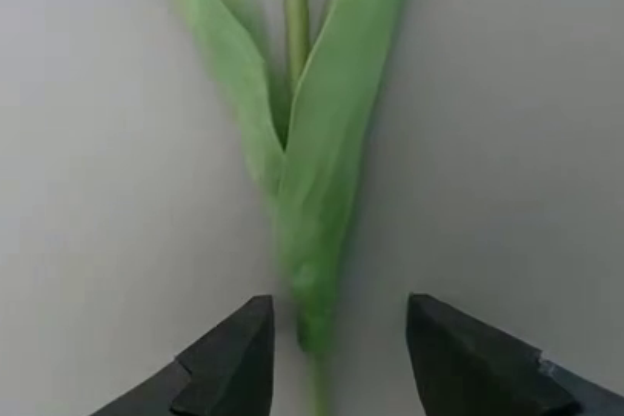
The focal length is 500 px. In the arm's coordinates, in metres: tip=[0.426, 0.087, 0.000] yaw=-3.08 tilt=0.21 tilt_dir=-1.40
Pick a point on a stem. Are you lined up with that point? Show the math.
Stem: at (317, 289)
Spot straight below the gripper: (340, 326)
Offset right in the image ≈ -0.005 m
Offset up in the image ≈ 0.009 m
Image right, in the arm's axes = (cos(yaw), sin(yaw)) = (cos(-3.08), sin(-3.08)) = (-0.998, -0.062)
Image up, in the arm's axes = (-sin(yaw), cos(yaw)) = (0.062, -0.998)
Move = offset right * image right + offset up * image up = -0.005 * (-0.998, -0.062) + 0.009 * (0.062, -0.998) = (0.006, -0.009) m
Goal = tip + move = (0.426, 0.087) + (0.006, -0.009) = (0.432, 0.078) m
Length of the move = sqrt(0.006^2 + (-0.009)^2) = 0.011 m
Lined up (within 0.02 m)? 0.011 < 0.02, so yes
